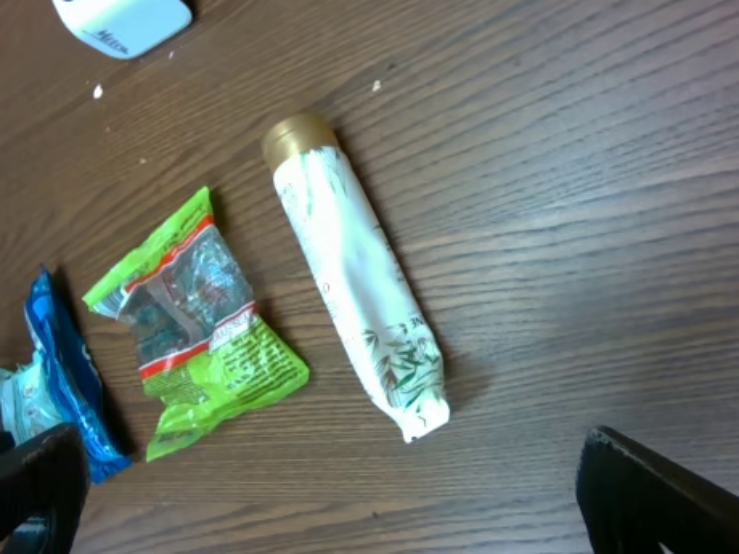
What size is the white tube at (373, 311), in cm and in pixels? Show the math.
Real size ≈ 20.0 cm
Endpoints: (283, 120), (430, 430)
Apparent size = √((430 - 283)² + (430 - 120)²) = 343 px
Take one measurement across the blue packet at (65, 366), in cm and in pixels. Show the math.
Real size ≈ 18.1 cm
Endpoints: (32, 288), (112, 474)
Apparent size = √((112 - 32)² + (474 - 288)²) = 202 px
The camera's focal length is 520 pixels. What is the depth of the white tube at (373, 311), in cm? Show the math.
Depth = focal length · real size / apparent size = 520 · 20.0 / 343 = 30.3 cm
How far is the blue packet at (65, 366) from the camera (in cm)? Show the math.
Depth = focal length · real size / apparent size = 520 · 18.1 / 202 = 46.6 cm
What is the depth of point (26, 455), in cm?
7.9
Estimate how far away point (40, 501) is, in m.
0.08
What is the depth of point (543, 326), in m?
0.30
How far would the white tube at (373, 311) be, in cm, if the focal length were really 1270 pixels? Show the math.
Depth = focal length · real size / apparent size = 1270 · 20.0 / 343 = 74.1 cm
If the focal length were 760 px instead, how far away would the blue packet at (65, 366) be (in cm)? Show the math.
Depth = focal length · real size / apparent size = 760 · 18.1 / 202 = 68.1 cm
